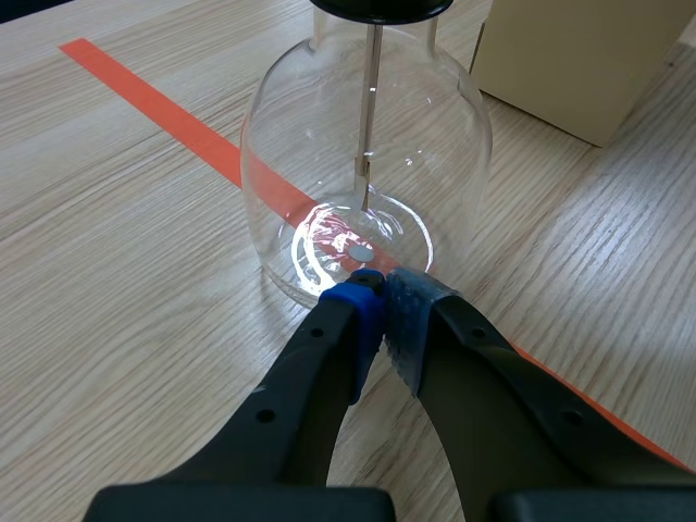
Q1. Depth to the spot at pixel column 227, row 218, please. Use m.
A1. 0.212 m

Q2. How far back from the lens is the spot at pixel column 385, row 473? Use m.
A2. 0.151 m

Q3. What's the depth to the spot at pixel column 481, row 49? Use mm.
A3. 262 mm

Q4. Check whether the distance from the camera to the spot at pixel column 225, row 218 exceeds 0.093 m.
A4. Yes

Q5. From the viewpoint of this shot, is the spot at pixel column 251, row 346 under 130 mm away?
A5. No

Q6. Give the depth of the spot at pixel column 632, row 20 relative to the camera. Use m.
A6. 0.206 m

